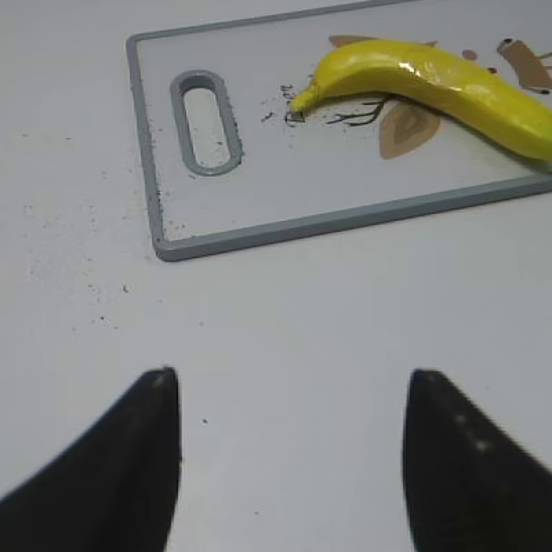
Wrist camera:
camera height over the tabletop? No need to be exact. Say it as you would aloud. thirty-two centimetres
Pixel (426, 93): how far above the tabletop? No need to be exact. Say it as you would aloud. two centimetres
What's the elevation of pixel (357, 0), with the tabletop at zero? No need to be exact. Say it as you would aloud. zero centimetres
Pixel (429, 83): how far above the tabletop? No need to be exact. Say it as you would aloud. three centimetres
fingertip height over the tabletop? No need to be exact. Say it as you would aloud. twenty centimetres
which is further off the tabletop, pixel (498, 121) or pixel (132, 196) pixel (498, 121)
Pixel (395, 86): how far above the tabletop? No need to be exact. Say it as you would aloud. two centimetres
